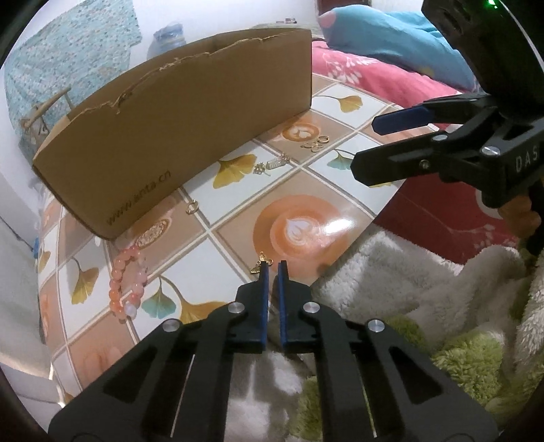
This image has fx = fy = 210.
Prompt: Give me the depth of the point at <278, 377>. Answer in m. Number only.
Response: 0.094

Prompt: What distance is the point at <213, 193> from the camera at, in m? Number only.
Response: 0.178

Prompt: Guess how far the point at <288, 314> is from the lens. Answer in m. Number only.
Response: 0.078

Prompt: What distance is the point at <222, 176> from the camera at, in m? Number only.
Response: 0.189

